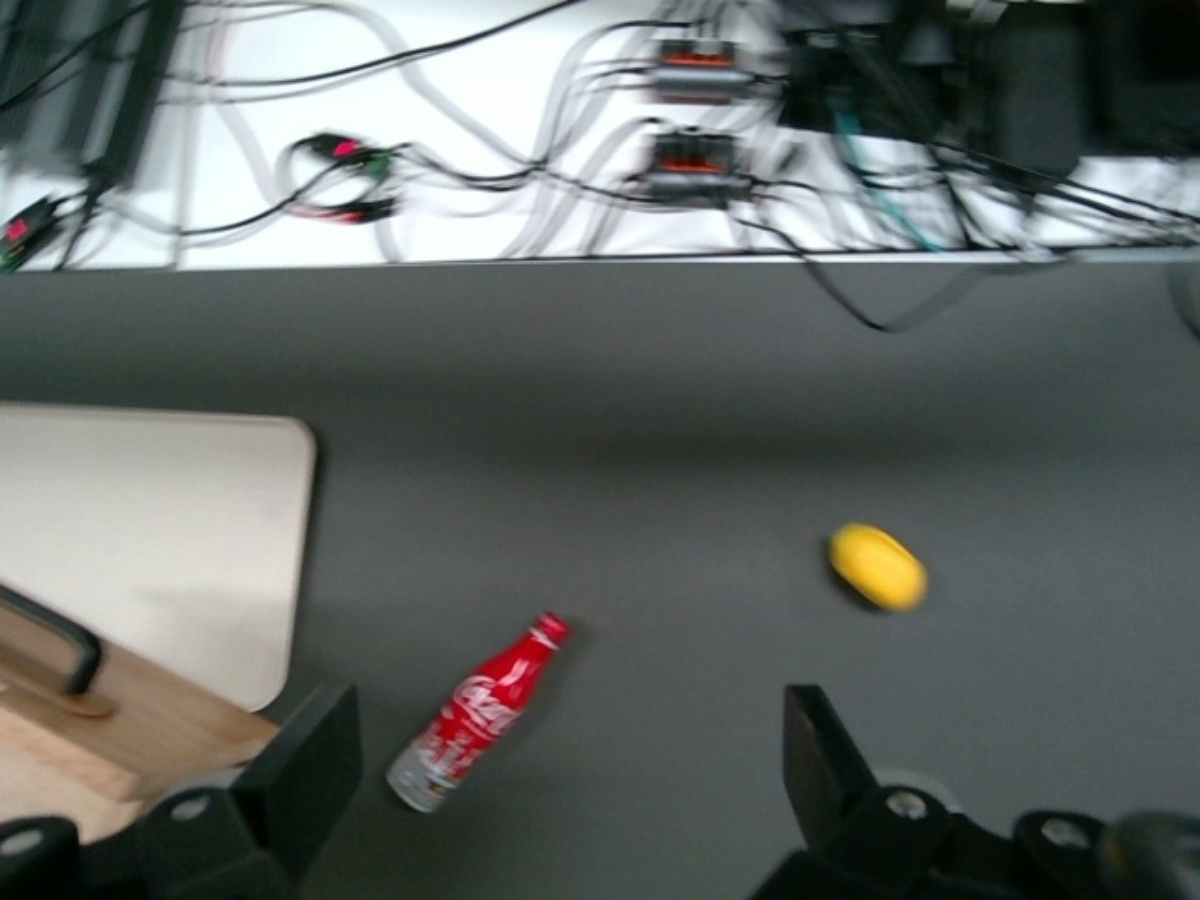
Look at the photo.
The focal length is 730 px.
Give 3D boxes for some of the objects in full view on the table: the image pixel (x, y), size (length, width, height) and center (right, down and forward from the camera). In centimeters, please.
- yellow lemon: [867, 557], [9.0, 5.3, 3.9], [24.1, 10.4, 62.8] cm

